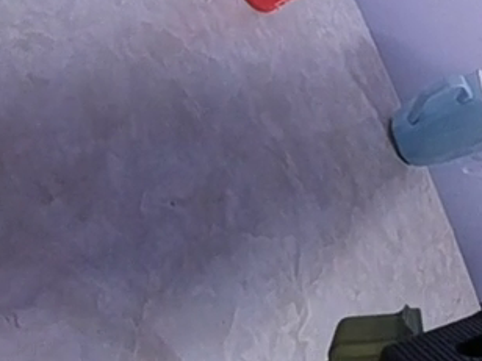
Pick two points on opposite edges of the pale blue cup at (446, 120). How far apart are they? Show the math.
Physical span ≈ 7.7 cm
Edge pixels: (434, 85), (458, 156)
Apparent span = √((458 - 434)² + (156 - 85)²) = 75 px
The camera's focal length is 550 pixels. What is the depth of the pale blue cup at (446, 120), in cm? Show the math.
Distance from the camera = focal length × physical span / apparent span = 550 × 7.7 / 75 = 56.5 cm
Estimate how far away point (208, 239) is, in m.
0.286
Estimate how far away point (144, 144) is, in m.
0.264
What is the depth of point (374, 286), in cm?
43.8
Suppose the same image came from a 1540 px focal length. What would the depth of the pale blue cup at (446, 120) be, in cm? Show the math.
Distance from the camera = focal length × physical span / apparent span = 1540 × 7.7 / 75 = 158.1 cm
